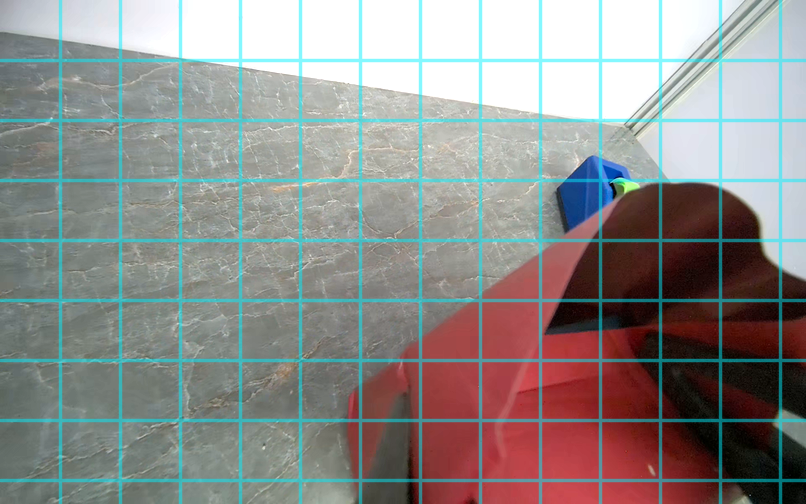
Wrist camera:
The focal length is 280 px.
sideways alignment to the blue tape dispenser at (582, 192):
Right by 23.3 centimetres.
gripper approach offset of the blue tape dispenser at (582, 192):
29.8 centimetres.
